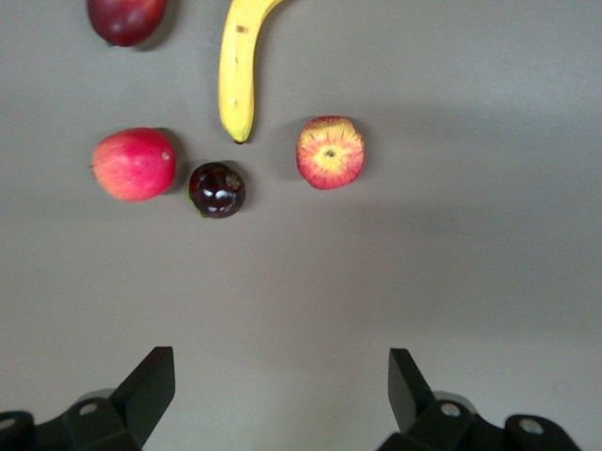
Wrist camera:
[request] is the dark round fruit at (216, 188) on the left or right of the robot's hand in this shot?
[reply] left
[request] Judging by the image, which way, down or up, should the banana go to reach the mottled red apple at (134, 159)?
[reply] down
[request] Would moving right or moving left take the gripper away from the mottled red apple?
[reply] right
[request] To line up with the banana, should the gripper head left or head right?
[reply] left
